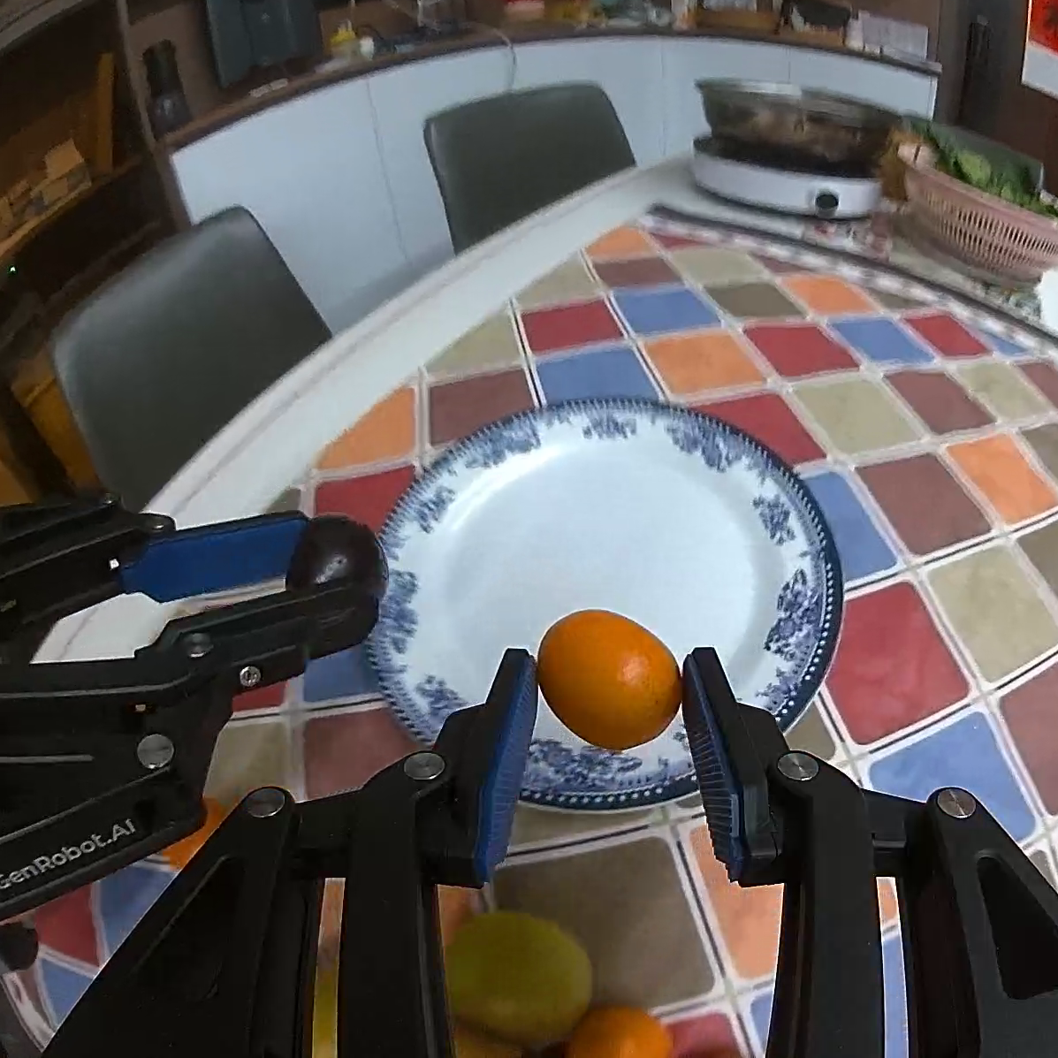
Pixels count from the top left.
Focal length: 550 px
From where the picture was taken, the blue-patterned white plate at [652, 513] is about 26.8 cm away.
From where the picture was taken, the small orange at [608, 676] is about 11.5 cm away.
From where the picture was taken, the yellow-green fruit at [520, 976] is about 11.2 cm away.
The small orange at [608, 676] is roughly 3.5 cm across.
A string stretched from the yellow-green fruit at [520, 976] to the small orange at [608, 676] would measure 9.9 cm.
